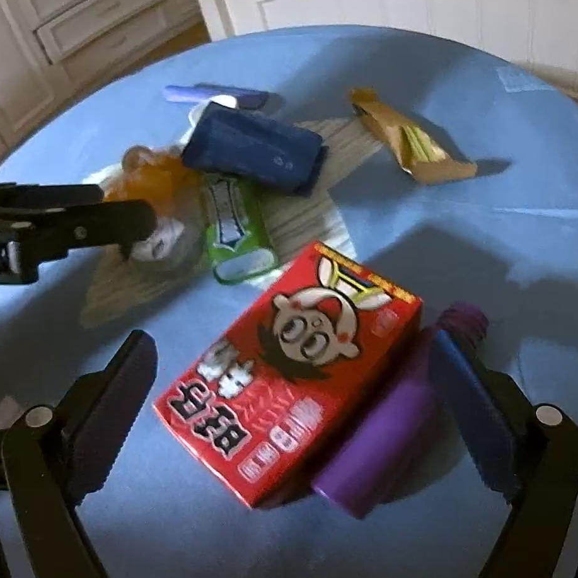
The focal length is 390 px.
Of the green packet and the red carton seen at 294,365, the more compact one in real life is the green packet.
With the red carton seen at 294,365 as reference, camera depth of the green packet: farther.
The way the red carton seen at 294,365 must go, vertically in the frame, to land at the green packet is up.
